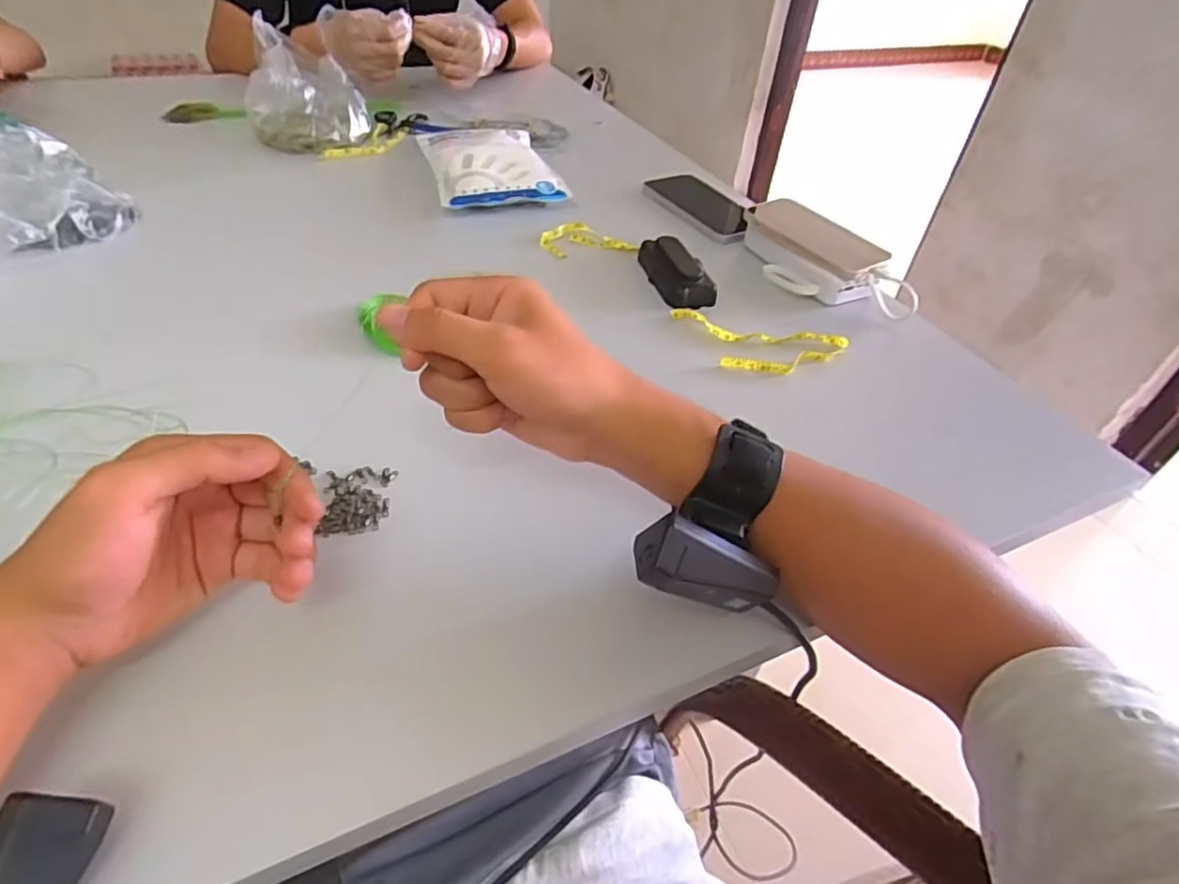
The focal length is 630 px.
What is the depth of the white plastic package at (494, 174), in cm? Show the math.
Endpoints: (439, 199), (570, 190)
True size ~ 15.8 cm
Size in the image = sqrt((570 - 439)**2 + (199 - 190)**2) = 131 px
Distance from the camera = focal length * true size / size in the image = 630 * 15.8 / 131 = 76.0 cm
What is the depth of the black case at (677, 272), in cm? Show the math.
Endpoints: (647, 239), (700, 308)
True size ~ 8.3 cm
Size in the image = sqrt((700 - 647)**2 + (308 - 239)**2) = 87 px
Distance from the camera = focal length * true size / size in the image = 630 * 8.3 / 87 = 60.1 cm
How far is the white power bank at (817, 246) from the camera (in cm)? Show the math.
Endpoints: (747, 225), (870, 292)
True size ~ 13.8 cm
Size in the image = sqrt((870 - 747)**2 + (292 - 225)**2) = 140 px
Distance from the camera = focal length * true size / size in the image = 630 * 13.8 / 140 = 62.1 cm
